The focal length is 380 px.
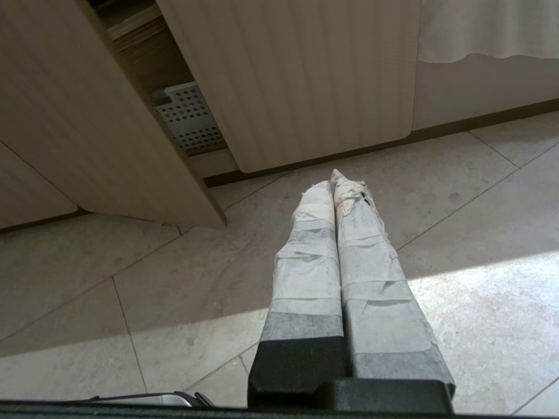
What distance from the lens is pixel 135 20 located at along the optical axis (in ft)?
2.368

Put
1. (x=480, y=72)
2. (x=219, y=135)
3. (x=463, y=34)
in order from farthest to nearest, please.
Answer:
1. (x=219, y=135)
2. (x=480, y=72)
3. (x=463, y=34)

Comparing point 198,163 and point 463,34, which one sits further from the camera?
point 198,163

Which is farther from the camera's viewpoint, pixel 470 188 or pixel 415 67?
pixel 470 188

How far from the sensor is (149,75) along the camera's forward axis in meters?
0.802

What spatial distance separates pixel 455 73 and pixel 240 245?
1.946 feet

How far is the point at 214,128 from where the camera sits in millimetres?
902

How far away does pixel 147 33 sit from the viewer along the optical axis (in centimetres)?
74.0

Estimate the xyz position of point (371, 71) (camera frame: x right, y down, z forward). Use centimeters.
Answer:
(17.8, -26.6, 71.2)

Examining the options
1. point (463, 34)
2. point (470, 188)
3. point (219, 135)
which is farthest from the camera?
point (219, 135)

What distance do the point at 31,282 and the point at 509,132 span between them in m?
1.223

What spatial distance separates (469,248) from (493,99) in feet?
1.159

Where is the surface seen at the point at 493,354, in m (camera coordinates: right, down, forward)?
(0.367, 0.249, 0.615)

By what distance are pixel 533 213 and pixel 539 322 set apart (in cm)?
23.2

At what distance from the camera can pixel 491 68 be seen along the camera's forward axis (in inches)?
29.27

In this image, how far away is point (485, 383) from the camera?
0.595 metres

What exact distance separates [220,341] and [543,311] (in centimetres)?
60.5

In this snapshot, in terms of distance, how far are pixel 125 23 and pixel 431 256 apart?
746 millimetres

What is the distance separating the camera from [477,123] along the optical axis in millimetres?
876

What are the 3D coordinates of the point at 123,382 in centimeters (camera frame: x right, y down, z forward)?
(-30.8, 34.3, 75.7)

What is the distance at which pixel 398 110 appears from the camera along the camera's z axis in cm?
79.5

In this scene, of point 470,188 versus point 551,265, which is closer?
point 551,265

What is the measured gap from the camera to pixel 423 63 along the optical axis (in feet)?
2.364
